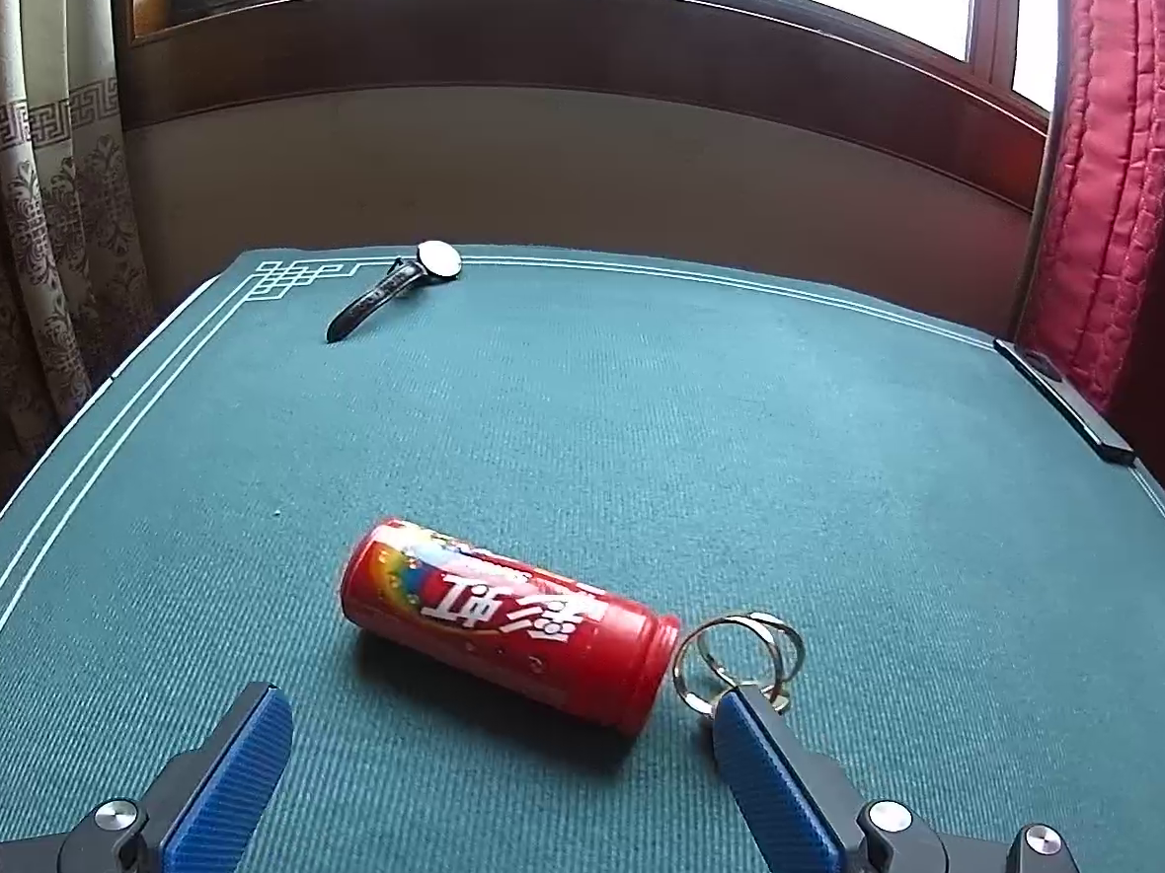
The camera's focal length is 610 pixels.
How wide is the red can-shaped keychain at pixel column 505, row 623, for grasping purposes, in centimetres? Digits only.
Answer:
3.2
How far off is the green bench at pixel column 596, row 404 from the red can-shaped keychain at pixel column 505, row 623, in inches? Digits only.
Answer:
5.8
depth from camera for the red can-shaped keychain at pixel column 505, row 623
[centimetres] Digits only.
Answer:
15.1
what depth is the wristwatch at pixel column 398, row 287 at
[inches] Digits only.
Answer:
13.0
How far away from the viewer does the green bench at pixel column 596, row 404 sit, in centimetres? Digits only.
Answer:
26.9
